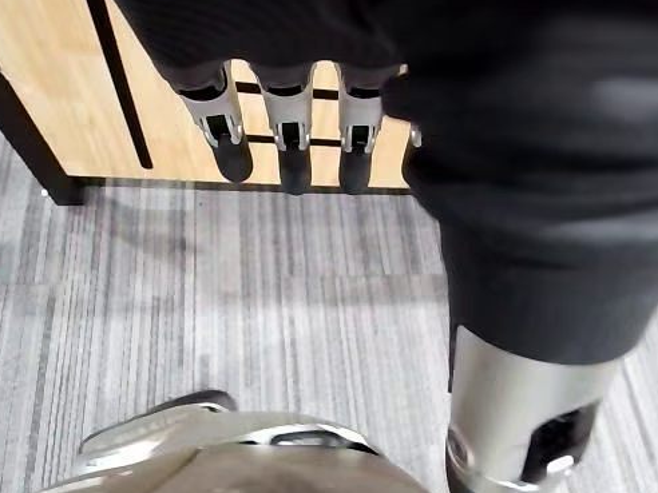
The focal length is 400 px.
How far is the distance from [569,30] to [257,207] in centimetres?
66.1

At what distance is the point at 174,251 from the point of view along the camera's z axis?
633 millimetres

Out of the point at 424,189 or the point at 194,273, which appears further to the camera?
the point at 194,273

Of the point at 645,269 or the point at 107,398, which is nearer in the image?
the point at 645,269

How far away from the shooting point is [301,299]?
639 millimetres

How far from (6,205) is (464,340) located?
0.743 metres

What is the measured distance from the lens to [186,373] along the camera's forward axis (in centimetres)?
56.4

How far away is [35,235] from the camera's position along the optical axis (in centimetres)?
60.6

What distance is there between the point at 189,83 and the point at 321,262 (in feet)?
1.845

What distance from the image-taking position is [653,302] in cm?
6.1

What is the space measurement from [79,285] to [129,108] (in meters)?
0.274

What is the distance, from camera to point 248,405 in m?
0.561

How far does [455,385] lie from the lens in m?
0.082

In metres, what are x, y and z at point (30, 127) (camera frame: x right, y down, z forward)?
(-0.351, -0.138, 0.499)

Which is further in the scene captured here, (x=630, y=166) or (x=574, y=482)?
(x=574, y=482)

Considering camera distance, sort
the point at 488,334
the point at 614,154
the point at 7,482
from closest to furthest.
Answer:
the point at 614,154 < the point at 488,334 < the point at 7,482

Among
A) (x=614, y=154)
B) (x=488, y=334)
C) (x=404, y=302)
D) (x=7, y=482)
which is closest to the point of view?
(x=614, y=154)

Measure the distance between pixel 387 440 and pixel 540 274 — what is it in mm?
590

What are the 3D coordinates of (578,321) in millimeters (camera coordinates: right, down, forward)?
(39, 12, 61)

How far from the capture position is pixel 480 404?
75 mm

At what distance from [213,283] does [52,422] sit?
0.891 ft

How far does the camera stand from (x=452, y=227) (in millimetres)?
66

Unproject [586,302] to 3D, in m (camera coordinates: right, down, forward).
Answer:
(0.039, 0.008, 0.060)
